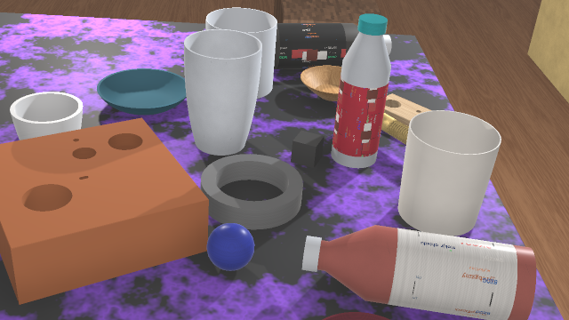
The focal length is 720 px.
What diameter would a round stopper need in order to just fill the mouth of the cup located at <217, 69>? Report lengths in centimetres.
8.1 cm

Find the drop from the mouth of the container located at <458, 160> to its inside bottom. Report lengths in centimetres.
9.5 cm

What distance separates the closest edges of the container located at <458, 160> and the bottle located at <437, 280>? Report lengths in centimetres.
6.6 cm

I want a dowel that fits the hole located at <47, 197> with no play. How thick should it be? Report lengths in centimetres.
4.2 cm

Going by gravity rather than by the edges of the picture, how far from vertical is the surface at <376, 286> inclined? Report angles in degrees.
3°

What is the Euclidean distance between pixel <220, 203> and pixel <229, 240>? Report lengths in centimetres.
8.1 cm

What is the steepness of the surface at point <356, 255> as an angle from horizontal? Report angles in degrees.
50°

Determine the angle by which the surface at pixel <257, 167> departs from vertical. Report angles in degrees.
0°

